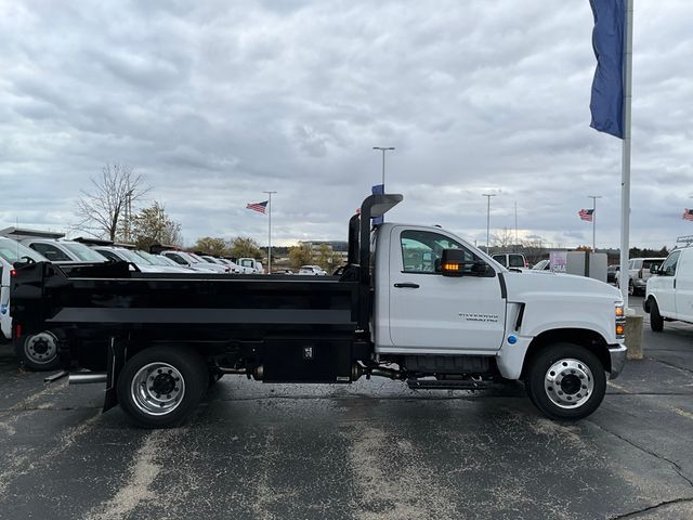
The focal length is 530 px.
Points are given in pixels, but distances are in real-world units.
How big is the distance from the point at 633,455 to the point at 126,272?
6.24m

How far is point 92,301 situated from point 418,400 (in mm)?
3942

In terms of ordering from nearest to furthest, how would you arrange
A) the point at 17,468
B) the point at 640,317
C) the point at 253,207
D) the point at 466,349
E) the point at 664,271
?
the point at 17,468, the point at 466,349, the point at 640,317, the point at 664,271, the point at 253,207

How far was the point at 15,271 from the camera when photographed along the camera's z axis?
17.9ft

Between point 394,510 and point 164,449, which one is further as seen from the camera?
point 164,449

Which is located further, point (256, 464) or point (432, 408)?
point (432, 408)

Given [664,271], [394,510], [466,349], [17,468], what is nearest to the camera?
[394,510]

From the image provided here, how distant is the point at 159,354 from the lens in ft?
17.6

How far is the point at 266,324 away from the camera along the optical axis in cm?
538

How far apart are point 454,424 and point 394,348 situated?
107 centimetres

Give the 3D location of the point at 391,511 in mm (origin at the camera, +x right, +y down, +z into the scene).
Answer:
(317, 1778, 3742)

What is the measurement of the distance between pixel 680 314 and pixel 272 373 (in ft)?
32.8

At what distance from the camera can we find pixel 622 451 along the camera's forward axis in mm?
4941

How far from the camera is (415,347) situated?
5609 mm

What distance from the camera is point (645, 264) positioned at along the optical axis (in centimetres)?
2658

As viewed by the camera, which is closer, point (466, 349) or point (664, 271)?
point (466, 349)

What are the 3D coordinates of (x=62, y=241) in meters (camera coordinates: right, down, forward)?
(-7.44, -0.50, 13.87)

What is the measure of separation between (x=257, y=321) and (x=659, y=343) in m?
9.65

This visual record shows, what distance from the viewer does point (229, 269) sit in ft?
82.3

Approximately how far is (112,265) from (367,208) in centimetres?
363

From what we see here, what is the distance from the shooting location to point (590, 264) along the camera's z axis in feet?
47.4

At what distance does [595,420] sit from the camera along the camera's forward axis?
19.1 feet

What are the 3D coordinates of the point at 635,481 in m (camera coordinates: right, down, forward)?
(2.33, 1.79, 4.27)
